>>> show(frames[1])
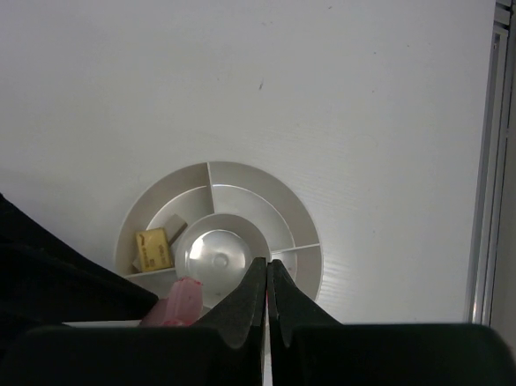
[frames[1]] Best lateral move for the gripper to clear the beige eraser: right.
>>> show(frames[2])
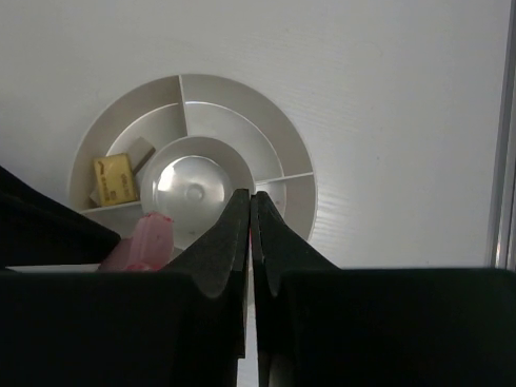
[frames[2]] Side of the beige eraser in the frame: left.
